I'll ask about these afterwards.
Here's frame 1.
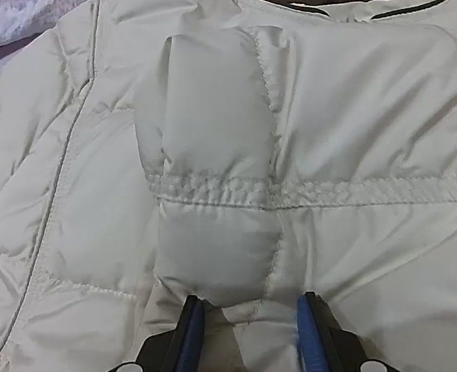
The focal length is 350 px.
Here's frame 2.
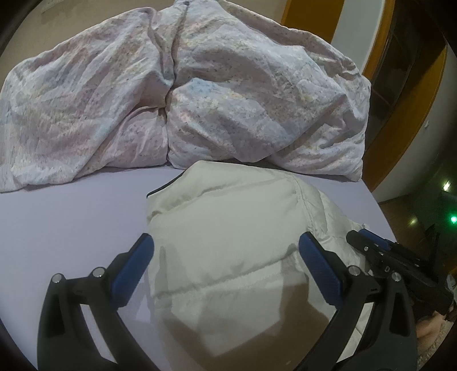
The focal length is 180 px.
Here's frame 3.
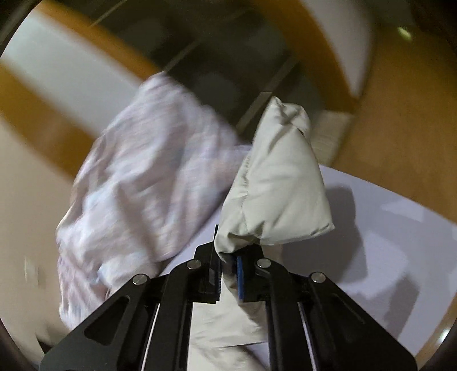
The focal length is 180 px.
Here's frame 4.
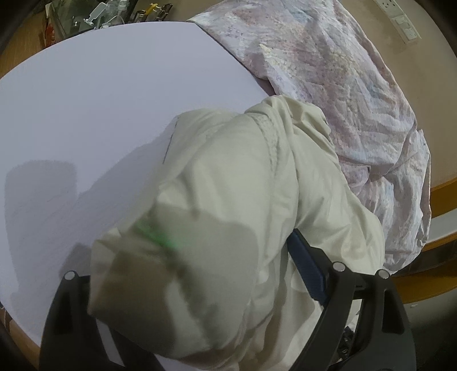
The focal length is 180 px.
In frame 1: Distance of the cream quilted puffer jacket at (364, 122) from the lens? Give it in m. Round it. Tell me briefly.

Depth: 0.12 m.

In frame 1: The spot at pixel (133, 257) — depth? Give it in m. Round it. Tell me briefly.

About 0.13 m from the camera.

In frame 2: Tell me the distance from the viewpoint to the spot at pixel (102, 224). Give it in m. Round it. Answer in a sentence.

It's about 0.21 m away.

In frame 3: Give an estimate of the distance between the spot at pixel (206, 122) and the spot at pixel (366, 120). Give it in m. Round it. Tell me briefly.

Around 1.22 m, point to point.

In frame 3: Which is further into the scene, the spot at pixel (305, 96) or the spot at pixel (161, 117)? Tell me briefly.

The spot at pixel (305, 96).

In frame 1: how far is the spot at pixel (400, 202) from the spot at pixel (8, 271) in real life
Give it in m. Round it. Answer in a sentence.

It's about 0.18 m.

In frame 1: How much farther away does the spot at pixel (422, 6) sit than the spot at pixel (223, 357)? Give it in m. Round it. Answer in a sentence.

The spot at pixel (422, 6) sits 0.05 m further back.

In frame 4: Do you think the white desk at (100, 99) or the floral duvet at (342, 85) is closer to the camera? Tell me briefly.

Closer: the white desk

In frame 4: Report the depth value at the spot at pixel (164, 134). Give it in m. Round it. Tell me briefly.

Roughly 0.15 m.

